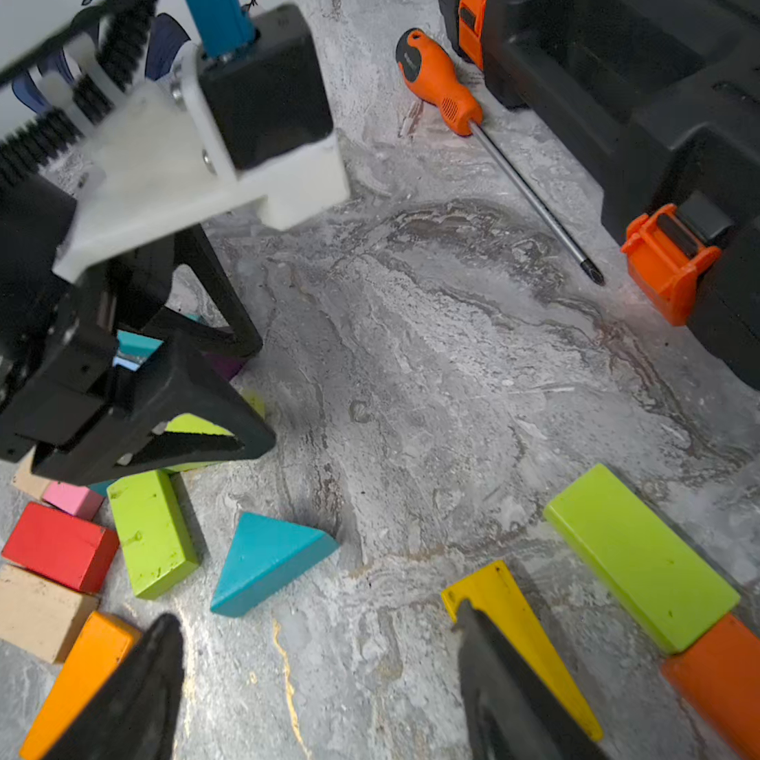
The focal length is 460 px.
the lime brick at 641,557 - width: 3.3 cm
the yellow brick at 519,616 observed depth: 17.6 cm
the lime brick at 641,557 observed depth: 17.6 cm
